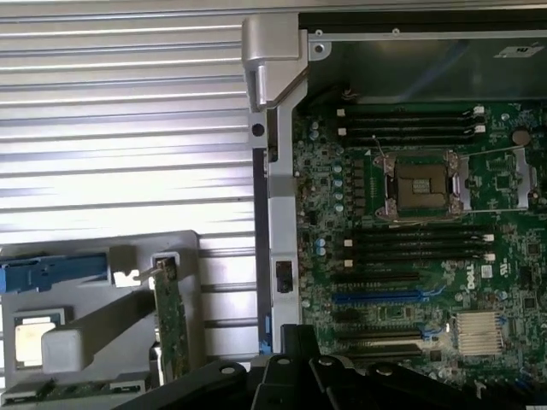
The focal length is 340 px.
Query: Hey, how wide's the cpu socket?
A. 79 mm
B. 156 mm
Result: A
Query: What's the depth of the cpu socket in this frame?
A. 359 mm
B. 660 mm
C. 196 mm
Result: A
